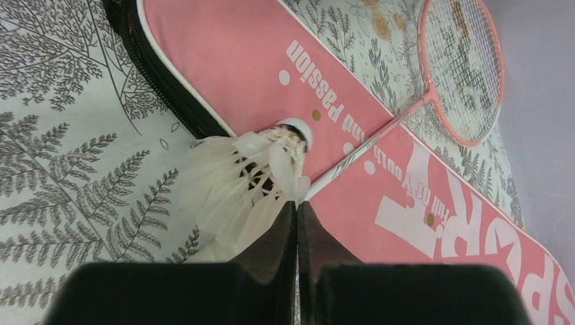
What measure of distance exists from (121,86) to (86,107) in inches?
0.85

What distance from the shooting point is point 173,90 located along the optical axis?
0.569 ft

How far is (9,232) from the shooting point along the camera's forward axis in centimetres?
13.8

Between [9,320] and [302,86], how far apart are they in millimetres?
197

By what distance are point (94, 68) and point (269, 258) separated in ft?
0.488

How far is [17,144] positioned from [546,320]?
0.576 metres

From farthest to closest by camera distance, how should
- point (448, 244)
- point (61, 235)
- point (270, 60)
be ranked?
point (448, 244), point (270, 60), point (61, 235)

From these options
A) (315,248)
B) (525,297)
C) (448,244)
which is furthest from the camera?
(525,297)

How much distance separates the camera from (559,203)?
1.450ft

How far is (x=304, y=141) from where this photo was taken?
0.616 ft

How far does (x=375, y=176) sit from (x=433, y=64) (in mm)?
197

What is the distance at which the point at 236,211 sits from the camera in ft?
0.553

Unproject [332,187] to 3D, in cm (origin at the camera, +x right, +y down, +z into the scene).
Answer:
(3.3, 1.8, 23.0)

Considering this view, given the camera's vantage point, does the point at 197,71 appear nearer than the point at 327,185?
Yes

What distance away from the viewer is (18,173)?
0.144 metres

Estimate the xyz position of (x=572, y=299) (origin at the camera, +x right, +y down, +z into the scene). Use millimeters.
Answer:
(421, 203, 444)

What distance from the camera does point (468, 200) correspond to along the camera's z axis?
33.9 centimetres

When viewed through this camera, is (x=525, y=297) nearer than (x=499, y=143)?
Yes

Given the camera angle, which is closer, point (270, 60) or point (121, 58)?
point (121, 58)

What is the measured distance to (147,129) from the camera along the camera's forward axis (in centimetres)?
17.8

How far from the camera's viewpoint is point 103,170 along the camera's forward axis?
16.2cm

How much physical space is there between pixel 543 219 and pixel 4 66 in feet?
2.032

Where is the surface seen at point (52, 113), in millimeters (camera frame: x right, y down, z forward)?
(-112, -23, 154)
